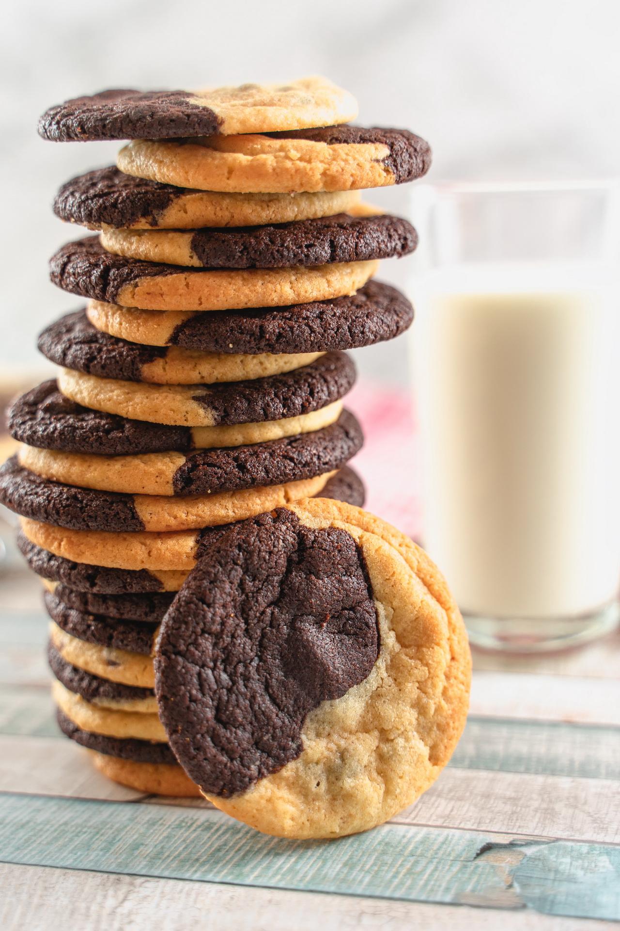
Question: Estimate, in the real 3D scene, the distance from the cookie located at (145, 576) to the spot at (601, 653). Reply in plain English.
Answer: Around 15.9 cm.

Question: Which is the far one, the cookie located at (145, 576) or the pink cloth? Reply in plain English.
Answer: It's the pink cloth.

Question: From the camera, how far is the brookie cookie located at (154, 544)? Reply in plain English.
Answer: Maybe 37.6 cm.

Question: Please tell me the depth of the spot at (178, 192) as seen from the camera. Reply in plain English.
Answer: Roughly 36.6 cm from the viewpoint.

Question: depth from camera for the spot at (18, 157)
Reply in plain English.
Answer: It's about 73.4 cm away.

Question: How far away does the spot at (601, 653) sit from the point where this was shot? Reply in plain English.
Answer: About 47.3 cm from the camera.

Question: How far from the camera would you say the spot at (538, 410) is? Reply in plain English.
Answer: Approximately 45.6 cm.

